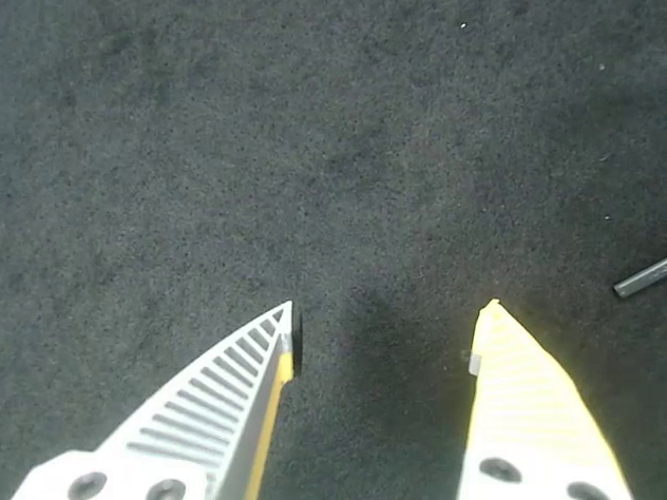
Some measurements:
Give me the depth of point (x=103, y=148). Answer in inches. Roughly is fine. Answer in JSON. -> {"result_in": 6}
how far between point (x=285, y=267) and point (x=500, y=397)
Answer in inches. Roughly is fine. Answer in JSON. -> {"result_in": 3}
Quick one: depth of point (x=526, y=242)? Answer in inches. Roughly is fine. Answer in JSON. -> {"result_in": 6}
